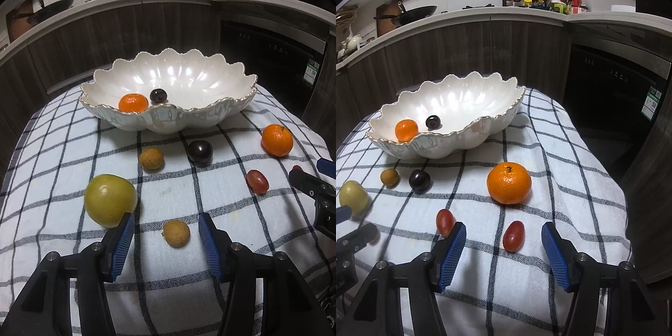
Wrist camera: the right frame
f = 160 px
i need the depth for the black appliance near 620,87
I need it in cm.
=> 33.6 cm
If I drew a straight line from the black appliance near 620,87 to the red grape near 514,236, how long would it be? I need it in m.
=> 0.525 m
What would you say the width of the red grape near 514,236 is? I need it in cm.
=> 1.9 cm
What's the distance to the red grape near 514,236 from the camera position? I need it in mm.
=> 136 mm
